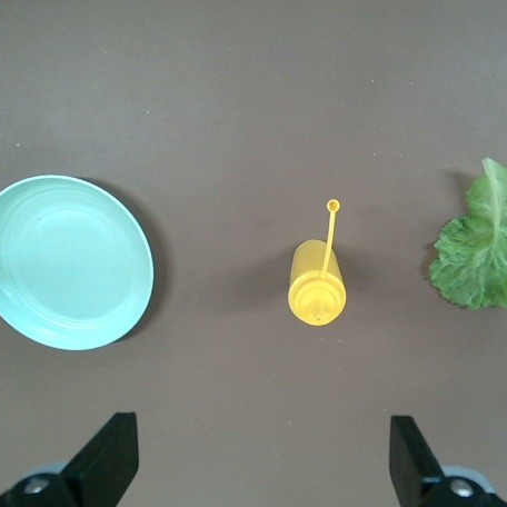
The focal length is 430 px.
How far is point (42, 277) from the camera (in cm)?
49.4
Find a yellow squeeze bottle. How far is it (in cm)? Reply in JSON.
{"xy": [317, 289], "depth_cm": 34.1}
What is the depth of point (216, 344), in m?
0.518
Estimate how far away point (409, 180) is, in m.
0.466
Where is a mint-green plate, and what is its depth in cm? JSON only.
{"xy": [62, 255], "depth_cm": 48.7}
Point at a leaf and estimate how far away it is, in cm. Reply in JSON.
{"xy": [485, 249], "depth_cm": 46.2}
